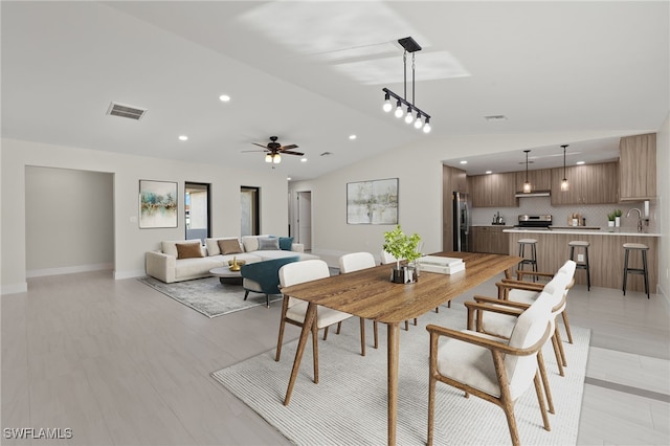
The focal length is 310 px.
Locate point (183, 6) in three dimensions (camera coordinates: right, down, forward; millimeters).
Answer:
(-1218, -1741, 2525)

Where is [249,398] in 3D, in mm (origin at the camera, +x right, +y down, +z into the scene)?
(-572, 1176, 2104)

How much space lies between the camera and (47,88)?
3787 millimetres

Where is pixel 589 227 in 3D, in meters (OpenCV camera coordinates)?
(5.39, 0.10, 6.64)

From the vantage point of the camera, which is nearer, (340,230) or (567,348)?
(567,348)

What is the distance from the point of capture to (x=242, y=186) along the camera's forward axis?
27.5 feet

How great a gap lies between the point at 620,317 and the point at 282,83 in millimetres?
5126

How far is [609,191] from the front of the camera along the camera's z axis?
679 cm

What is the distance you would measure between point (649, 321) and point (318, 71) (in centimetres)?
471

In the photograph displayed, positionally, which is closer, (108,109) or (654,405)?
(654,405)

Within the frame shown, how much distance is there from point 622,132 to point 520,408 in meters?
5.03

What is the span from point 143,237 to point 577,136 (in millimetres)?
8329

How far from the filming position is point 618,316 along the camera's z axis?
3.70m

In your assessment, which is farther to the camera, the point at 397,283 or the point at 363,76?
the point at 363,76

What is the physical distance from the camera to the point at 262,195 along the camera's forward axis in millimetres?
8609

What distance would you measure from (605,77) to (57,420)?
519 centimetres

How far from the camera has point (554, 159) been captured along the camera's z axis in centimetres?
679

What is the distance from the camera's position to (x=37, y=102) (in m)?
4.08

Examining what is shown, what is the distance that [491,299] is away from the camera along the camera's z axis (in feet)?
7.70

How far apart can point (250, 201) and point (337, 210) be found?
2.50 m

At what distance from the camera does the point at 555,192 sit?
297 inches

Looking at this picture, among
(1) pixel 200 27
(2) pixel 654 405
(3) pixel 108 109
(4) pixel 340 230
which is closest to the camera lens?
(2) pixel 654 405

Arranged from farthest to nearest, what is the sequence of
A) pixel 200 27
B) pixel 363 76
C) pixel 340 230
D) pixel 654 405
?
1. pixel 340 230
2. pixel 363 76
3. pixel 200 27
4. pixel 654 405
